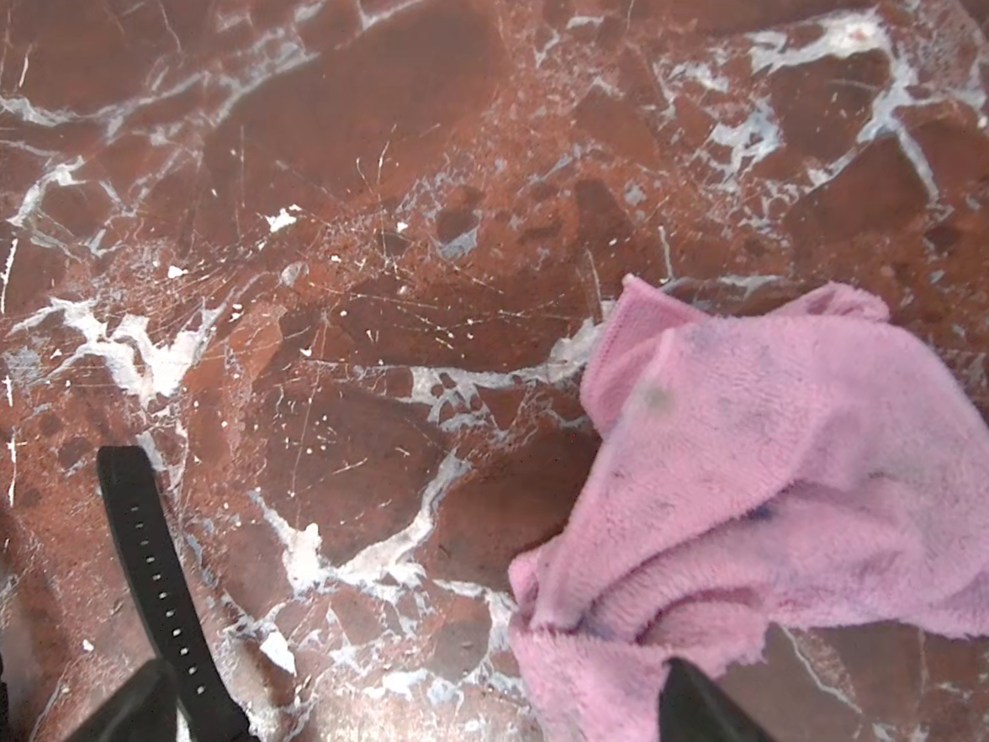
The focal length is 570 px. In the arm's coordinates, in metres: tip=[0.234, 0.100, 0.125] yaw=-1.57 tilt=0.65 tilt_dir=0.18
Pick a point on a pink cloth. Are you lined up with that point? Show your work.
Pink cloth: pixel (805, 488)
Spot straight below the gripper: (460, 566)
Error right in the picture: about 0.112 m
Error up in the picture: about 0.028 m
Picture right, in the arm's axes = (cos(yaw), sin(yaw)) = (cos(-1.57), sin(-1.57)) = (0.001, -1.000)
Picture up, in the arm's axes = (-sin(yaw), cos(yaw)) = (1.000, 0.001)
Move = error right * picture right + error up * picture up = 0.112 * (0.001, -1.000) + 0.028 * (1.000, 0.001) = (0.028, -0.112) m
Goal = tip + move = (0.234, 0.100) + (0.028, -0.112) = (0.262, -0.012) m
Length of the move = sqrt(0.028^2 + (-0.112)^2) = 0.115 m
Lined up (within 0.02 m)? 0.115 >= 0.02, so no
